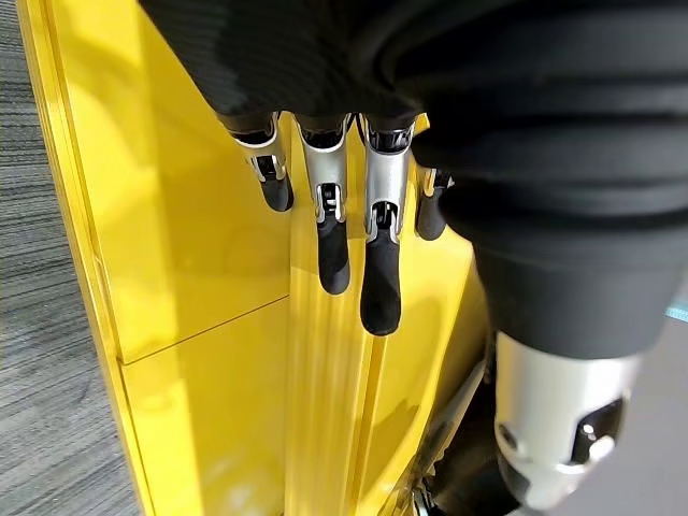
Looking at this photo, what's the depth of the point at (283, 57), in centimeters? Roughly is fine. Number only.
7
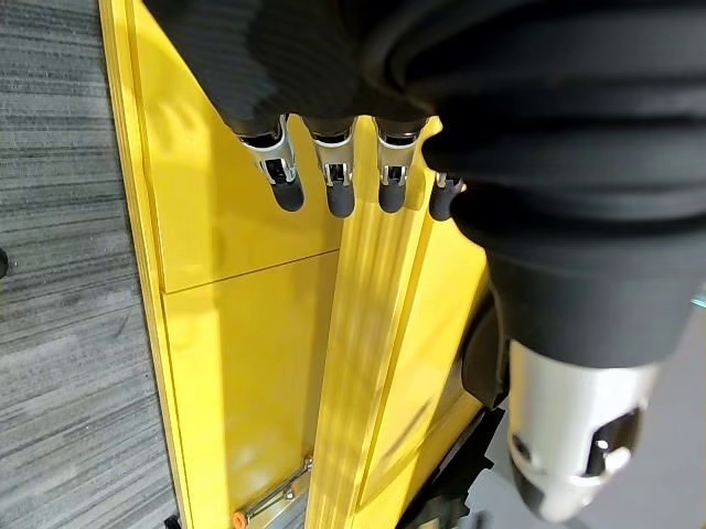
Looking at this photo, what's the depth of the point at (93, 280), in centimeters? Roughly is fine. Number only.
59
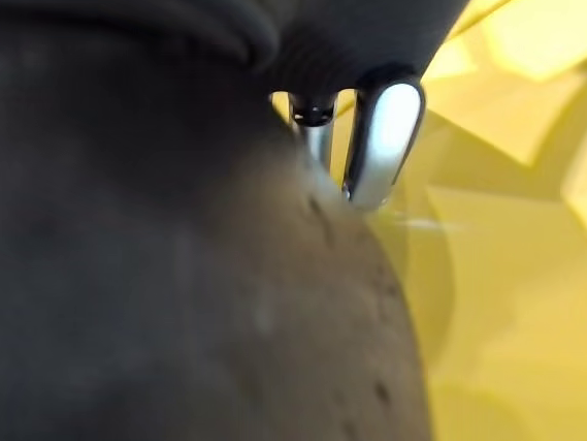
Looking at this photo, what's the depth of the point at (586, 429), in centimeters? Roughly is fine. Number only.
9
